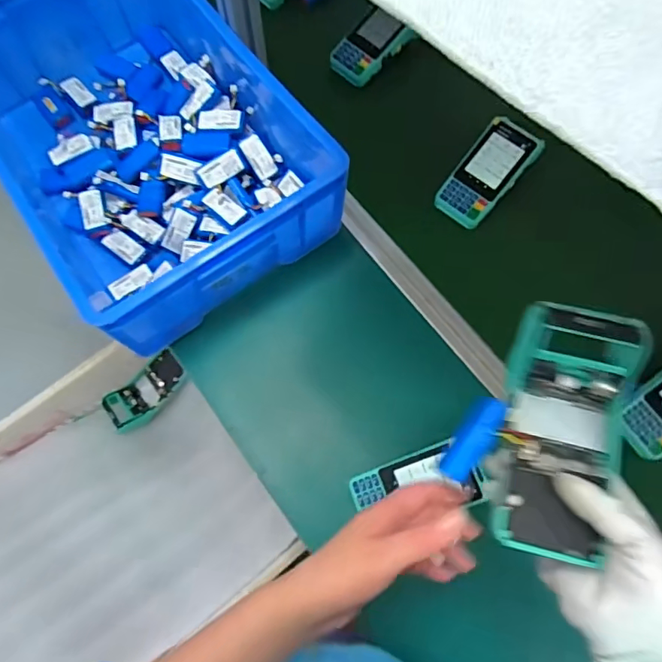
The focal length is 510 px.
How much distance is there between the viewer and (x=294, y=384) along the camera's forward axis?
2.266ft

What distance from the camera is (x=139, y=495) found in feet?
2.959

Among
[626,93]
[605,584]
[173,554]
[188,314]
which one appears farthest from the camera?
[173,554]

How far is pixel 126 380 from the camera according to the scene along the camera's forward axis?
0.977 metres

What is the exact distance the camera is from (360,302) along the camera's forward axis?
2.364 feet

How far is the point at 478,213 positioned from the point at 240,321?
36.7 cm

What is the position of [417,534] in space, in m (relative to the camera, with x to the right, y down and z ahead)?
(0.058, 0.138, 0.347)

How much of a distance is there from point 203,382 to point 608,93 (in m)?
0.584

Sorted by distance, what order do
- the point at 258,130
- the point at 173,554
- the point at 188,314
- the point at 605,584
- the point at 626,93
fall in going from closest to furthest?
1. the point at 626,93
2. the point at 605,584
3. the point at 188,314
4. the point at 258,130
5. the point at 173,554

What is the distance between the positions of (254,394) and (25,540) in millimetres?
513

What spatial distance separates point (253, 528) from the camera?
91.7 cm

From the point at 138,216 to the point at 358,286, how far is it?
1.090 feet

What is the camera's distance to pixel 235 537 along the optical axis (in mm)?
909

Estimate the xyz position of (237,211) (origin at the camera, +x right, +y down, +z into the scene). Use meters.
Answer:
(-0.127, -0.160, 0.690)

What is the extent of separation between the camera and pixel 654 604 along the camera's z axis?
1.019 ft

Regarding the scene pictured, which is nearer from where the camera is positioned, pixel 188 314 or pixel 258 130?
pixel 188 314

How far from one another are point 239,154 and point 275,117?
0.230 feet

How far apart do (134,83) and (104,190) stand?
235 mm

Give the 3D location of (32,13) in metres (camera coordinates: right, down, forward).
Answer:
(-0.433, -0.459, 0.741)

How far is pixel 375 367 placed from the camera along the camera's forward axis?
69.4 centimetres

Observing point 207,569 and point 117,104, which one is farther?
point 207,569

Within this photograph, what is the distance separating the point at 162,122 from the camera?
0.765m

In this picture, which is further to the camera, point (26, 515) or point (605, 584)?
point (26, 515)
